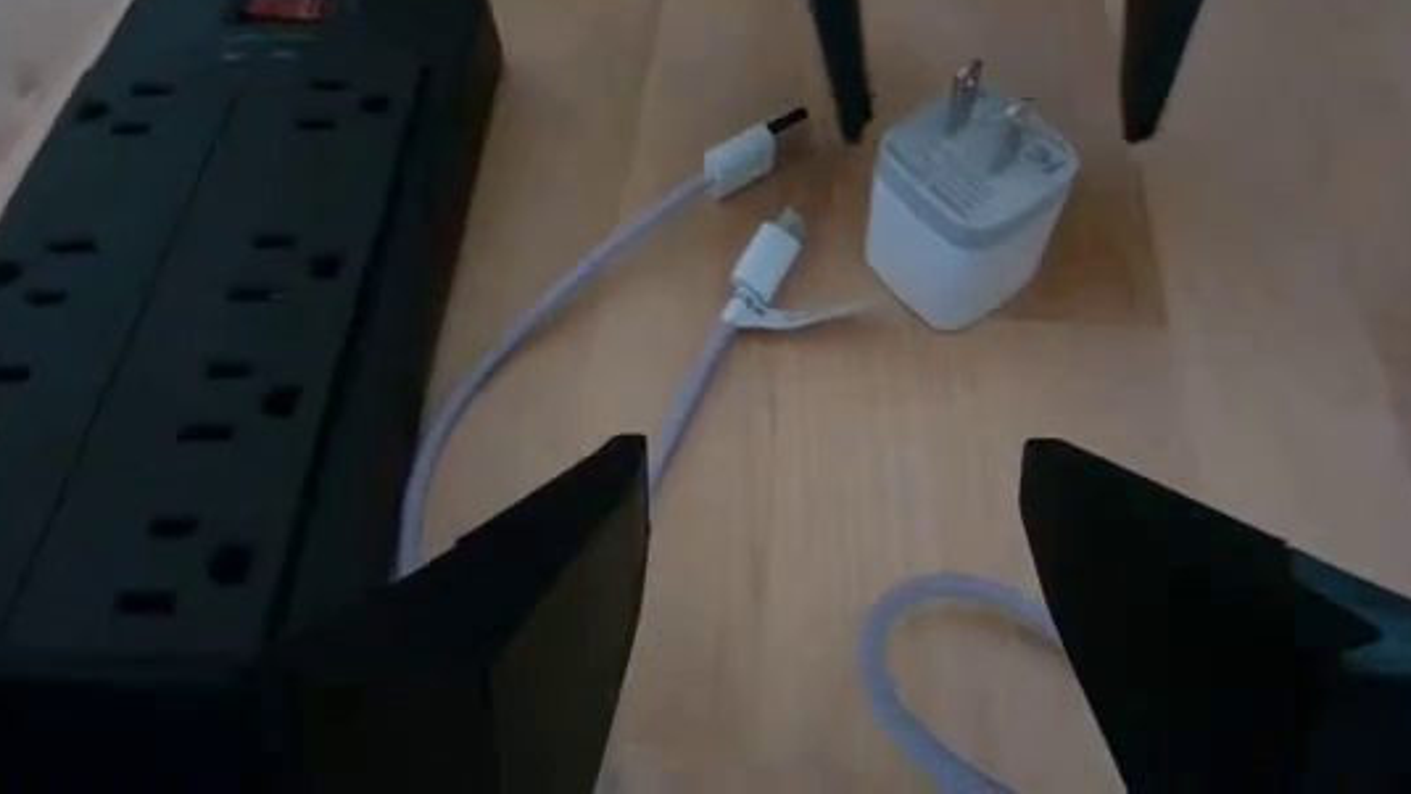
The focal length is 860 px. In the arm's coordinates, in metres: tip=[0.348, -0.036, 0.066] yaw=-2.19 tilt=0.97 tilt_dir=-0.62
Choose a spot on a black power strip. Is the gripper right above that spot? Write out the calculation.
Black power strip: at (141, 296)
Going straight down, the gripper lands at: (810, 615)
Gap right in the image ≈ -0.129 m
Gap up in the image ≈ 0.052 m
Image right, in the arm's axes = (cos(yaw), sin(yaw)) = (cos(-2.19), sin(-2.19)) = (-0.580, -0.814)
Image up, in the arm's axes = (-sin(yaw), cos(yaw)) = (0.814, -0.580)
Move = gap right × image right + gap up × image up = -0.129 × (-0.580, -0.814) + 0.052 × (0.814, -0.580) = (0.117, 0.075) m
Goal = tip + move = (0.348, -0.036) + (0.117, 0.075) = (0.465, 0.039) m
Length of the move = √(0.117² + 0.075²) = 0.139 m
Lined up (within 0.02 m)? 0.139 ≥ 0.02, so no
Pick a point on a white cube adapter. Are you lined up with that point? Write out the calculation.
White cube adapter: at (963, 228)
Going straight down, the gripper lands at: (810, 615)
Gap right in the image ≈ 0.029 m
Gap up in the image ≈ 0.060 m
Image right, in the arm's axes = (cos(yaw), sin(yaw)) = (cos(-2.19), sin(-2.19)) = (-0.580, -0.814)
Image up, in the arm's axes = (-sin(yaw), cos(yaw)) = (0.814, -0.580)
Move = gap right × image right + gap up × image up = 0.029 × (-0.580, -0.814) + 0.060 × (0.814, -0.580) = (0.032, -0.058) m
Goal = tip + move = (0.348, -0.036) + (0.032, -0.058) = (0.380, -0.094) m
Length of the move = √(0.032² + (-0.058)²) = 0.066 m
Lined up (within 0.02 m)? 0.066 ≥ 0.02, so no
